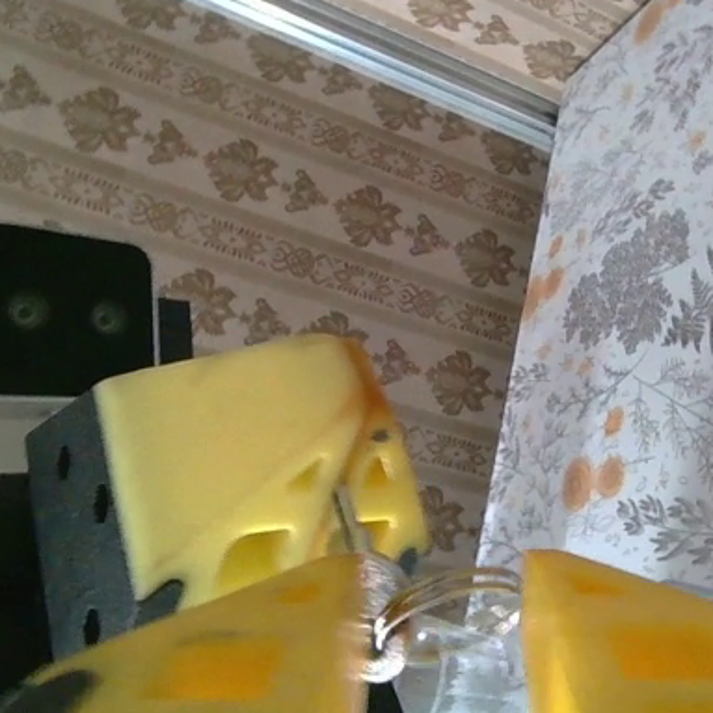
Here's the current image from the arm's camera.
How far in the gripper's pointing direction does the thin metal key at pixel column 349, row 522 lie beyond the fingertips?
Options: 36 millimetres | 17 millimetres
17 millimetres
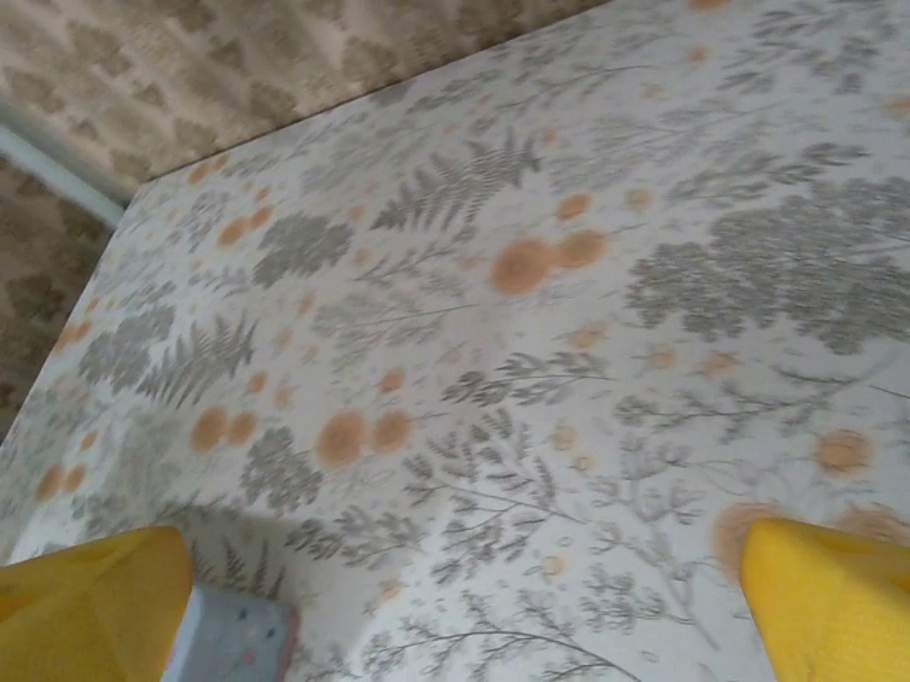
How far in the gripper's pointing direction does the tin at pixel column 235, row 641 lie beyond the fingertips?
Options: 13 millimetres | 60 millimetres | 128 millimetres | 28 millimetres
128 millimetres
